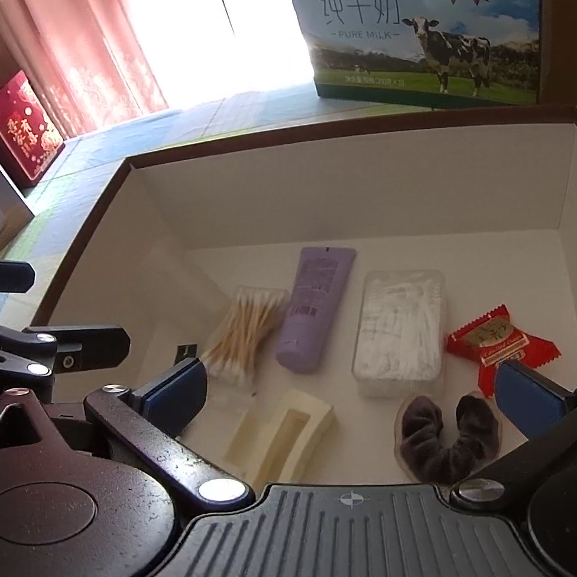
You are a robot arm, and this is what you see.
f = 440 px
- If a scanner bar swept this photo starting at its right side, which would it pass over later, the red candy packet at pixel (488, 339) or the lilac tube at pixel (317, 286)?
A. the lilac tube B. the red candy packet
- A
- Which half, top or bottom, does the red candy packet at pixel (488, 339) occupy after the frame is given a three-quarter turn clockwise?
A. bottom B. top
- B
